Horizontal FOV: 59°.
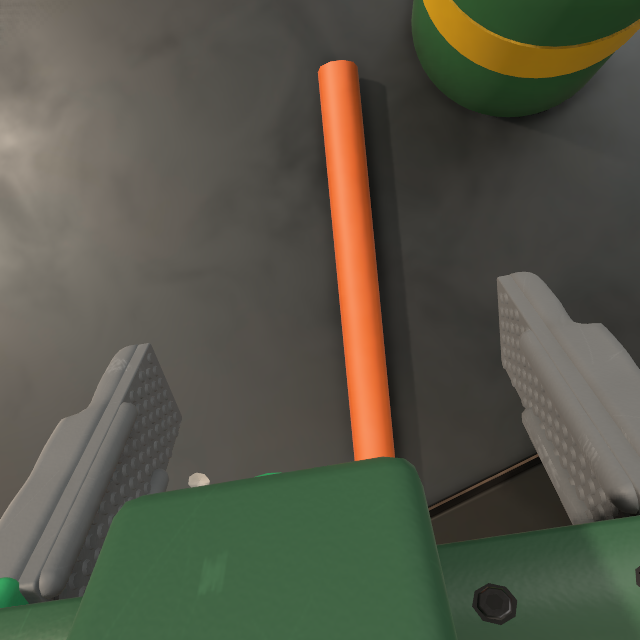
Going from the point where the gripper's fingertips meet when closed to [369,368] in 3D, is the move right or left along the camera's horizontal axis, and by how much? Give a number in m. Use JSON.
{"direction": "right", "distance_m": 0.021}

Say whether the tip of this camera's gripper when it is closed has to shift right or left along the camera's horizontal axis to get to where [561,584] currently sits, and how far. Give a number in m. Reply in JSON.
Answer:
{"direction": "right", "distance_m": 0.025}

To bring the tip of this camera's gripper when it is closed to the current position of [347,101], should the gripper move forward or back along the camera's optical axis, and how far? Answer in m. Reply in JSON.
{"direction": "forward", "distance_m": 0.112}

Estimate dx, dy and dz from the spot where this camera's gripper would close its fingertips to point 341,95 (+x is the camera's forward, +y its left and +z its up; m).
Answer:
(0.112, -0.008, 0.117)

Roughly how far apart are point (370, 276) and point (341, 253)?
1.8cm

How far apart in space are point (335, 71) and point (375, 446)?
0.18m

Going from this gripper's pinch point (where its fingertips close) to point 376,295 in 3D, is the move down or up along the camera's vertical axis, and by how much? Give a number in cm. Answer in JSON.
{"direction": "up", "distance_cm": 2.1}

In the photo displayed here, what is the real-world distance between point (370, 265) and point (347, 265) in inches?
0.44

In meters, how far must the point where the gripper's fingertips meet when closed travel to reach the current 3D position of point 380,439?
0.12

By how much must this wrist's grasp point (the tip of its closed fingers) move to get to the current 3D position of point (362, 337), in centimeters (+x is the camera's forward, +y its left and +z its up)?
(11.1, -1.8, 0.1)

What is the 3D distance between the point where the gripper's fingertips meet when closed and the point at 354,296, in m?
0.11

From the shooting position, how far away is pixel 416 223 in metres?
0.29

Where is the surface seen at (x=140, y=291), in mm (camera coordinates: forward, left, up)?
(300, 96, 15)

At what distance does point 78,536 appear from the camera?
10.1cm

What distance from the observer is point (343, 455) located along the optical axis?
0.29m

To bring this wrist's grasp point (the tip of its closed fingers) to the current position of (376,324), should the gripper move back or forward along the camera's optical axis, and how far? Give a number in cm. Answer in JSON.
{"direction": "forward", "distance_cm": 11.3}

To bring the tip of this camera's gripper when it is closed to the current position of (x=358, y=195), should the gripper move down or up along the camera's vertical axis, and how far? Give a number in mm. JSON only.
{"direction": "up", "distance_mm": 69}

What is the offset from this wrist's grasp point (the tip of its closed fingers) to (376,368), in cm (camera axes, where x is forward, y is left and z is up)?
(11.2, -2.5, -1.4)

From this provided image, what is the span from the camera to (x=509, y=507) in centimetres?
27.0

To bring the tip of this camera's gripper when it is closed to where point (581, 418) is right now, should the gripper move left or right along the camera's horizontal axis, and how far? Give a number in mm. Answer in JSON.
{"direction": "right", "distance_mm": 43}
